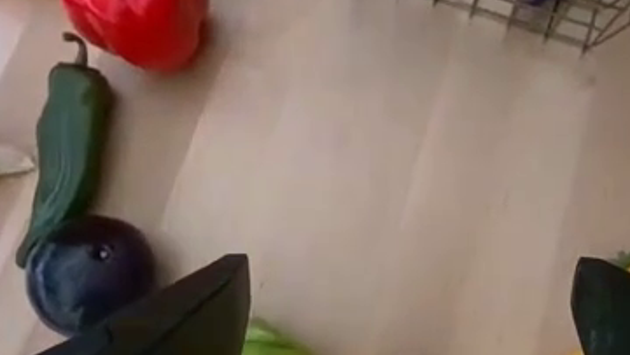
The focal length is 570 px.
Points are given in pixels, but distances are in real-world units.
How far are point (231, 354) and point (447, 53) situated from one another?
0.970 ft

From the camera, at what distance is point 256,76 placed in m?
0.368

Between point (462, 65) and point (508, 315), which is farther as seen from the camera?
point (462, 65)

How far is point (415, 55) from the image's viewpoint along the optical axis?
0.362m

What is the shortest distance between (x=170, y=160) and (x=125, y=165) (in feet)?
0.094

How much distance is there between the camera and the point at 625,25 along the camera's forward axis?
0.339 m

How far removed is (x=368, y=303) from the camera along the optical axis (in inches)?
12.77

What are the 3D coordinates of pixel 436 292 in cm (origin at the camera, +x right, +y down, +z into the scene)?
(7.1, 6.7, 32.2)

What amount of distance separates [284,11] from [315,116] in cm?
7.7

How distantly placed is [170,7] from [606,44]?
26.6 centimetres

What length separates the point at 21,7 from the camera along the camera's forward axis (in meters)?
0.397

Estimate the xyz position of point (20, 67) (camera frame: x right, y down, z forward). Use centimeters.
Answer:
(-19.3, -7.2, 38.5)

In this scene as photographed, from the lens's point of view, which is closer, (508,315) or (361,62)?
(508,315)

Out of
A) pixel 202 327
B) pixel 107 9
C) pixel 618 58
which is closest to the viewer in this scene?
pixel 202 327

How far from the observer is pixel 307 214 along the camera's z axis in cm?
34.1

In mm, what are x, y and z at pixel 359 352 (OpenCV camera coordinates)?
(26, 99, 318)

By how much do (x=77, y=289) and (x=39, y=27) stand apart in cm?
20.1

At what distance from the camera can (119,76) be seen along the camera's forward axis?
14.83 inches

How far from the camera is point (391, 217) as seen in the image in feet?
1.102

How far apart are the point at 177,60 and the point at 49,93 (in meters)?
0.077

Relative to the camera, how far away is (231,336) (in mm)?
105

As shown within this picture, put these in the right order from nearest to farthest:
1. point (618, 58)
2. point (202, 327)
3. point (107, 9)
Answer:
point (202, 327) < point (107, 9) < point (618, 58)

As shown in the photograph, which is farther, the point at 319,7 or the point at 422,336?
the point at 319,7
